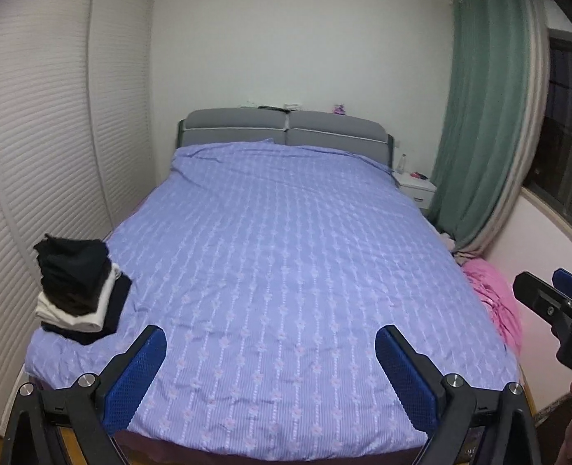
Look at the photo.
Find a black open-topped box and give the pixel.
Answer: I don't see a black open-topped box.
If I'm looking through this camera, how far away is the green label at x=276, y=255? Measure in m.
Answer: This image doesn't seem to have a green label in it.
Find the distance between the bed at x=282, y=272 and the camera. Measure in m.
Answer: 0.90 m
